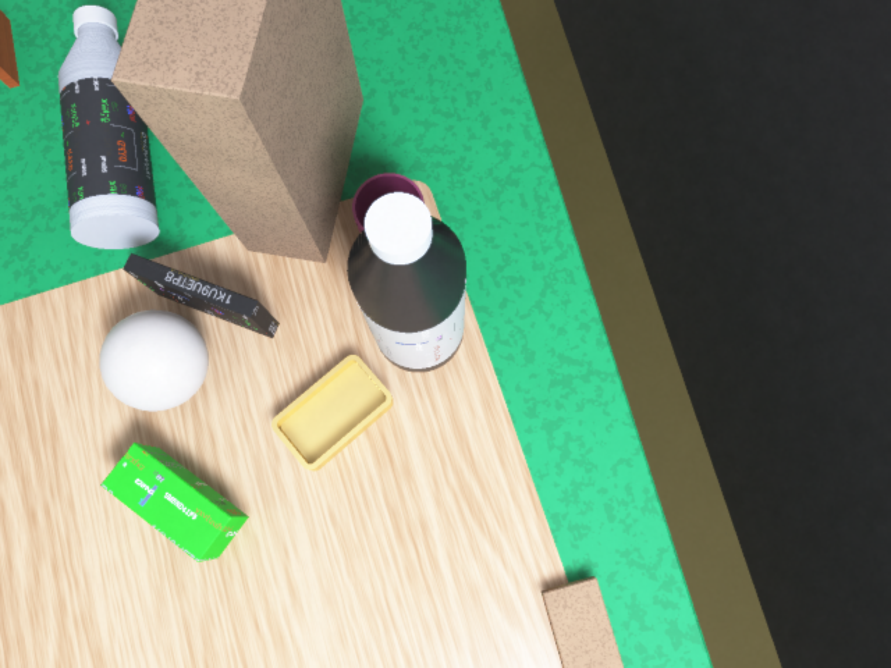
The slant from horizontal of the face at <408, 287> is 64 degrees.
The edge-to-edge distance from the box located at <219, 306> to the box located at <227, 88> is 1.7 inches.
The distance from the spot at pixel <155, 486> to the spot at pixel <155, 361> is 3.1 inches.
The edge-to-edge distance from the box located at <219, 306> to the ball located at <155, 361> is 0.5 inches.
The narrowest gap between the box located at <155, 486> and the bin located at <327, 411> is 1.9 inches.
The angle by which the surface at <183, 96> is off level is 89 degrees.
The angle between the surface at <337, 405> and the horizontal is 0 degrees.
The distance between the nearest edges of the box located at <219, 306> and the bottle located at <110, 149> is 1.2 inches.
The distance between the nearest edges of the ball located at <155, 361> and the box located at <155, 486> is 0.8 inches.
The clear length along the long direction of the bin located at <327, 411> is 2.7 inches.
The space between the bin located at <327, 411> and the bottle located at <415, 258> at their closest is 0.6 inches.
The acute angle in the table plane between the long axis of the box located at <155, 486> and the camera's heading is 52 degrees.
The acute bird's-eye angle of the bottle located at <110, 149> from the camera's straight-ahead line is 8 degrees.
